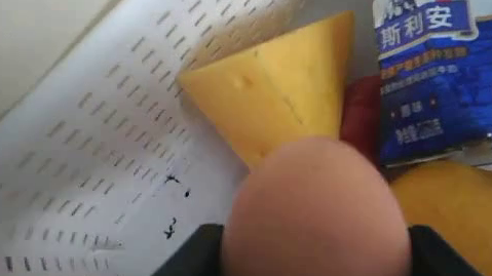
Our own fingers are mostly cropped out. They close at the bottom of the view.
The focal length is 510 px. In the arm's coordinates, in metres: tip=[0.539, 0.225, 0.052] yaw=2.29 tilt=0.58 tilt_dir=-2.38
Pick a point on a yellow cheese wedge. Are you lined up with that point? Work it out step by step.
Yellow cheese wedge: at (274, 94)
Going straight down, the gripper lands at: (318, 263)
Offset right in the image ≈ -0.015 m
Offset up in the image ≈ 0.049 m
Image right, in the arm's axes = (cos(yaw), sin(yaw)) = (cos(2.29), sin(2.29)) = (-0.659, 0.752)
Image up, in the arm's axes = (-sin(yaw), cos(yaw)) = (-0.752, -0.659)
Move = offset right × image right + offset up × image up = -0.015 × (-0.659, 0.752) + 0.049 × (-0.752, -0.659) = (-0.027, -0.044) m
Goal = tip + move = (0.539, 0.225) + (-0.027, -0.044) = (0.512, 0.181) m
Length of the move = √((-0.027)² + (-0.044)²) = 0.052 m
Lined up (within 0.02 m)? 0.052 ≥ 0.02, so no
